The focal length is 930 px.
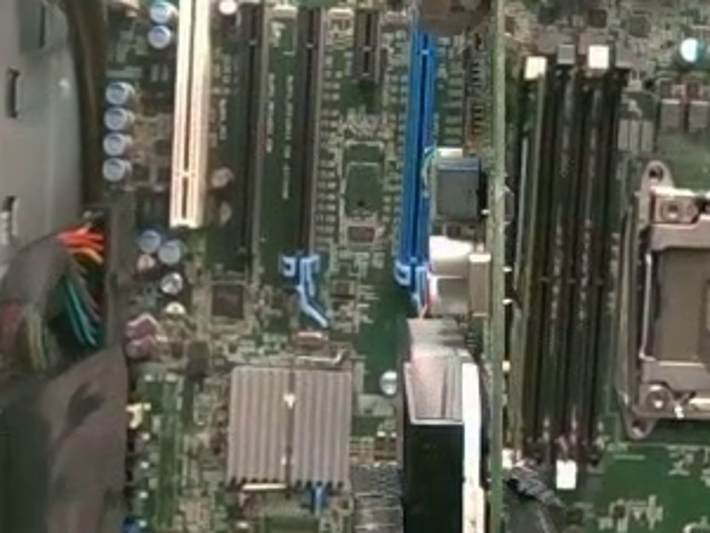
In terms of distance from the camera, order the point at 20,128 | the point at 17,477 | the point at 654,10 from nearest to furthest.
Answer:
the point at 17,477, the point at 20,128, the point at 654,10

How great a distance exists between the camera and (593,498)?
0.349 m

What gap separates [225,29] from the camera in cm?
33.4

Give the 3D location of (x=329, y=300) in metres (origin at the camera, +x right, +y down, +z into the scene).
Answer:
(-0.009, 0.012, 0.345)

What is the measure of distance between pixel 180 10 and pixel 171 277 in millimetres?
96

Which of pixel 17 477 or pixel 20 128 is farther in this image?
pixel 20 128

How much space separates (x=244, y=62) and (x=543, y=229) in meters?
0.124

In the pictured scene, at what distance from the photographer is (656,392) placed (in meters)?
0.338

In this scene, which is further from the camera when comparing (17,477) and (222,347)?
(222,347)

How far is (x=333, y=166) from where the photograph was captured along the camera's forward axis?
340 mm

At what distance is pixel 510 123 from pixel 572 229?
4.5 centimetres

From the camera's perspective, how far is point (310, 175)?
1.112 ft

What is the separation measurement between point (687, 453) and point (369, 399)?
0.121m

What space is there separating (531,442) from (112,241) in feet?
0.545

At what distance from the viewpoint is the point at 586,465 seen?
33.9 centimetres

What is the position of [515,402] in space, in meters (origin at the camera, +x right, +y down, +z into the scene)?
(0.059, 0.049, 0.342)

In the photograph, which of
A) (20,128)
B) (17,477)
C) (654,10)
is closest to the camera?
(17,477)

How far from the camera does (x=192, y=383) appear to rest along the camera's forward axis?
1.151 feet

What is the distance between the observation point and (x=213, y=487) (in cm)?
35.5

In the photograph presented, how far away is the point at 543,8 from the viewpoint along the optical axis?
0.329 meters

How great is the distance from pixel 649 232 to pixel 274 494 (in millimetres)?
169

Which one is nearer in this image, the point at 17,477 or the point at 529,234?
the point at 17,477

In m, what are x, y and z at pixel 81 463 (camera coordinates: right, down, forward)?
(-0.082, 0.059, 0.287)
